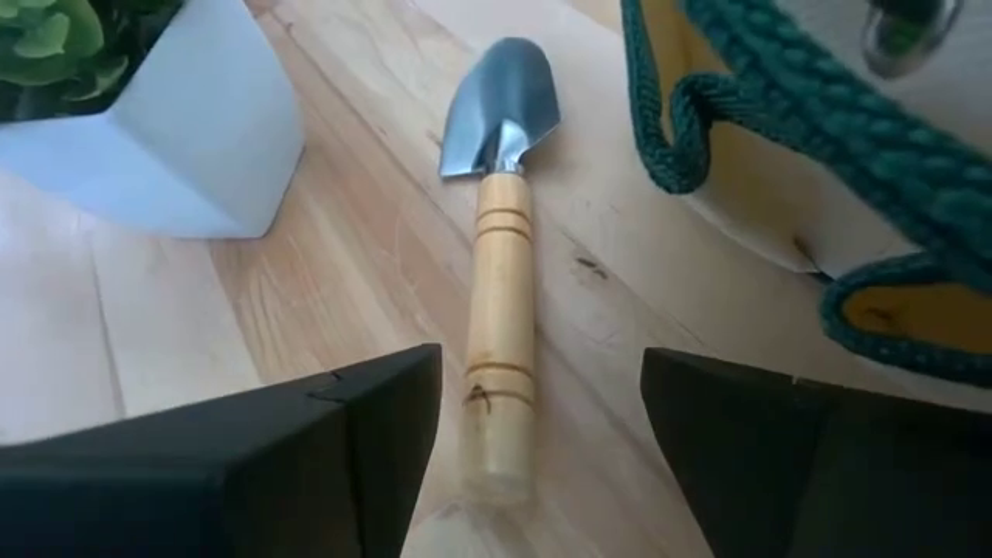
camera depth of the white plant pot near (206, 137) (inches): 5.9
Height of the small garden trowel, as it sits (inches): 1.0
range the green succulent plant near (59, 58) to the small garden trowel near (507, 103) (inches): 4.7
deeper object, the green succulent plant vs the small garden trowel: small garden trowel
